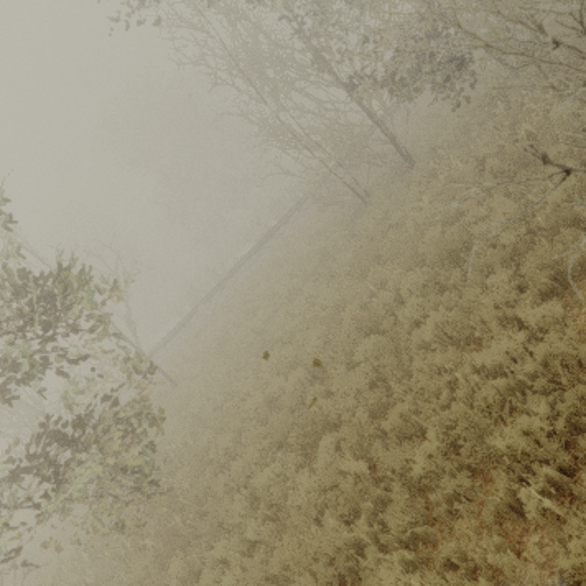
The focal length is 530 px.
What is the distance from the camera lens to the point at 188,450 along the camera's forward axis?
12.6 m

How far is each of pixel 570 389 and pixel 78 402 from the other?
8412 millimetres

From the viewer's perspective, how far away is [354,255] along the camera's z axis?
15.1 meters

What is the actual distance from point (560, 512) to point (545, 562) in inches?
18.0

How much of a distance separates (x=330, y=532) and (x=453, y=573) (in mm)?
2227

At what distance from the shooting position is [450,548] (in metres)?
5.63

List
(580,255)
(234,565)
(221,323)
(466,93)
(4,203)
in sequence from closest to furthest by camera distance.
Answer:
(4,203)
(580,255)
(234,565)
(466,93)
(221,323)

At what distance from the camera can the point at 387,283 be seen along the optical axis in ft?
38.9

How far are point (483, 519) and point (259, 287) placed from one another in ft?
56.9

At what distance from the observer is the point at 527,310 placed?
22.4 feet

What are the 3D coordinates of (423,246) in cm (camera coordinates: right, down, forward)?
(274, -103, 1163)

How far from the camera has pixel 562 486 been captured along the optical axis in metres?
5.38

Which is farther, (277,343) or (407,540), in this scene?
(277,343)

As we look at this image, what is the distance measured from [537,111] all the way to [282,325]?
7726 mm

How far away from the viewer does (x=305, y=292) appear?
16.0 meters

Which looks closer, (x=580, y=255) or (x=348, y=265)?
(x=580, y=255)

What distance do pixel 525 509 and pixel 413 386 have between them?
2.79 meters

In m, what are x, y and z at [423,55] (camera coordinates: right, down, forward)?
(3.65, -6.79, 15.21)

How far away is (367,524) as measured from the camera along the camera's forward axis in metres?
6.69

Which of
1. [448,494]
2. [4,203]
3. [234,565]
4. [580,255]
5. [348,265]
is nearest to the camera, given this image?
[448,494]

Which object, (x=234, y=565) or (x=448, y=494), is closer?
(x=448, y=494)
